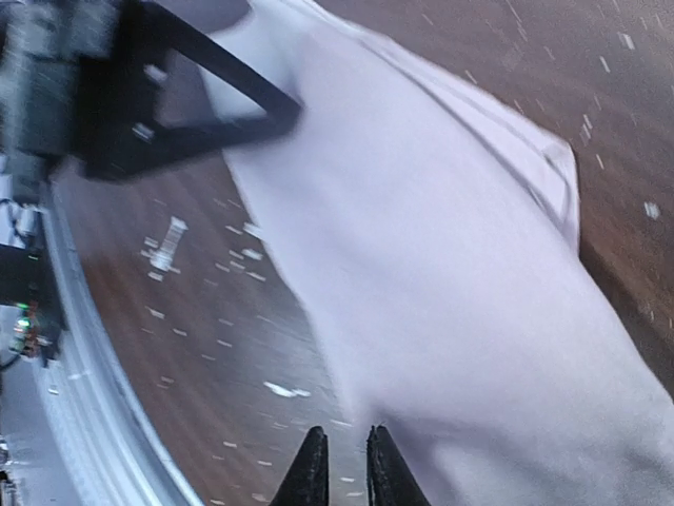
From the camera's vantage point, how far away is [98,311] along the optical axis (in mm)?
213

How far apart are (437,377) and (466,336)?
0.63 inches

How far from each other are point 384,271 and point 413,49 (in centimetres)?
9.3

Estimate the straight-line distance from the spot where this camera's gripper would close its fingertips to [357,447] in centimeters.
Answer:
2.8

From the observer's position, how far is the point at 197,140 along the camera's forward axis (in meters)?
0.124

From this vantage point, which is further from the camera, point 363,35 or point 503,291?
point 363,35

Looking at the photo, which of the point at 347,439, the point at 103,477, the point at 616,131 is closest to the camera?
the point at 616,131

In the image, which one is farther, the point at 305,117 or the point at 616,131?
the point at 305,117

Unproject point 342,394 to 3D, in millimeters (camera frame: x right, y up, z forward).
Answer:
(0, -52, 121)

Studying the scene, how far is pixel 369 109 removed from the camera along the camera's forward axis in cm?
13.3

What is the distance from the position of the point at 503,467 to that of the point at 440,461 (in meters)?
0.021

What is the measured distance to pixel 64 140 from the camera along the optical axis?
0.276 ft

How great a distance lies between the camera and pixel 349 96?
0.139m

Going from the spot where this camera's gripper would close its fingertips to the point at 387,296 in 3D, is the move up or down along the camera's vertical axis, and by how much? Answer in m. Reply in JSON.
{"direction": "up", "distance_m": 0.039}

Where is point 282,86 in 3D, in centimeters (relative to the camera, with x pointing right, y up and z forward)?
(-2.9, 7.9, 15.9)

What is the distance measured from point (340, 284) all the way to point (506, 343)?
2.39 inches

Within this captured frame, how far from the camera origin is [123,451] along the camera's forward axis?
0.596 ft

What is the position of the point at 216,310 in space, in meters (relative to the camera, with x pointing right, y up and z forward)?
(-0.057, -0.027, 0.156)

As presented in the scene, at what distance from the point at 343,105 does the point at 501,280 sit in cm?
9.2

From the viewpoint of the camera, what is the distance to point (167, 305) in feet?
0.569

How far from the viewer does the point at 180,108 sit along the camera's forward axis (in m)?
0.202

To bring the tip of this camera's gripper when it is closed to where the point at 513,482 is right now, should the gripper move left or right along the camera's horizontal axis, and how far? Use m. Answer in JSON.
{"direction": "right", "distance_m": 0.053}

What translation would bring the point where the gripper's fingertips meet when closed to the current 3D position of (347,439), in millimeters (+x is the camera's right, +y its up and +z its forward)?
(0, -13, 25)

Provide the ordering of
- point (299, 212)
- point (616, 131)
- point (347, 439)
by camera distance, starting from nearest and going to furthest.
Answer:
point (616, 131) < point (347, 439) < point (299, 212)

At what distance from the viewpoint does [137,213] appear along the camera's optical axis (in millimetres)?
203

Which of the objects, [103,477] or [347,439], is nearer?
[347,439]

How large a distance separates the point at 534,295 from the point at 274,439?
0.367 ft
